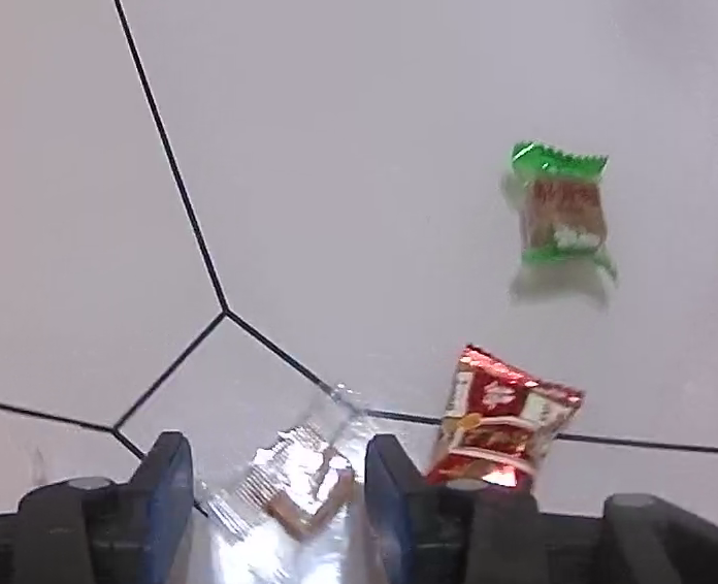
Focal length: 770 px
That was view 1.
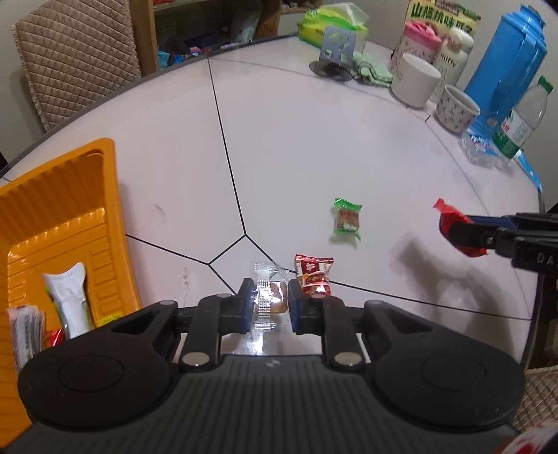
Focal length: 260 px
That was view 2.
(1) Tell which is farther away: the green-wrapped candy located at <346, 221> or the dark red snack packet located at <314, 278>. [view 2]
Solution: the green-wrapped candy
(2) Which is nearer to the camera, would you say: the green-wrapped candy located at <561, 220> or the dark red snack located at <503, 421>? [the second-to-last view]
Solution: the dark red snack
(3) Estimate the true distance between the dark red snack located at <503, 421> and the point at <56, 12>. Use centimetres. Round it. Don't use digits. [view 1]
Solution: twenty-one centimetres
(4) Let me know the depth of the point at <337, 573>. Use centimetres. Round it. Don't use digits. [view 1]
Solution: eighteen centimetres
